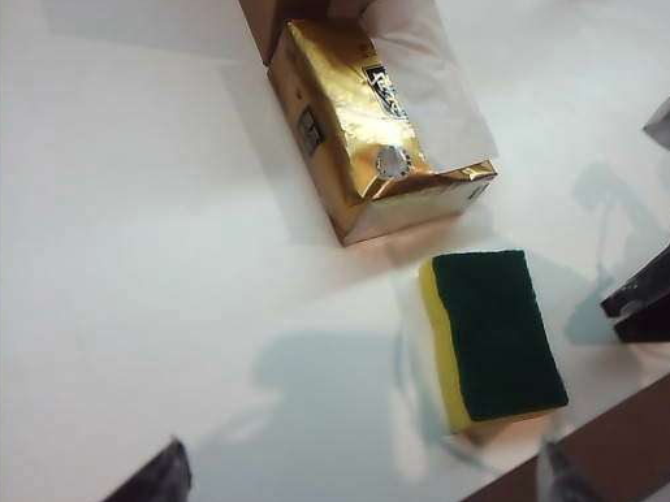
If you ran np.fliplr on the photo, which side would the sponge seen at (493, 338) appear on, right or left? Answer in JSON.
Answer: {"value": "left"}
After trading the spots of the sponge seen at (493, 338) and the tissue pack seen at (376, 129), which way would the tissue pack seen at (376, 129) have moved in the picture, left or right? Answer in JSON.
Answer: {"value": "right"}
